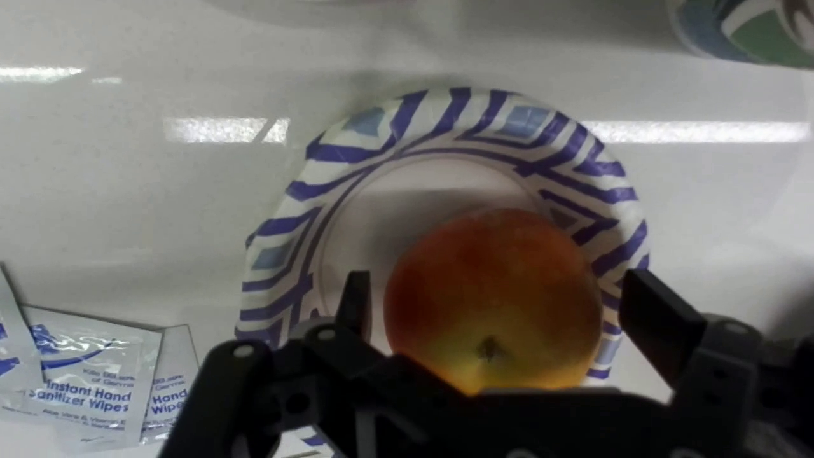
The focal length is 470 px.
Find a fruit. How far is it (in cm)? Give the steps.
Pixel: (493, 309)
Endpoints: (384, 309), (598, 293)
Apparent span = √((598 − 384)² + (309 − 293)²) = 215 px
Physical span ≈ 7.2 cm
Distance = focal length × physical span / apparent span = 470 × 7.2 / 215 = 15.7 cm
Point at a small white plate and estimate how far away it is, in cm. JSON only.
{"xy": [450, 151], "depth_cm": 16.9}
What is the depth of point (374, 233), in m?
0.18
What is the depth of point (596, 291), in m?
0.16
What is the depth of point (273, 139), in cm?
16.6
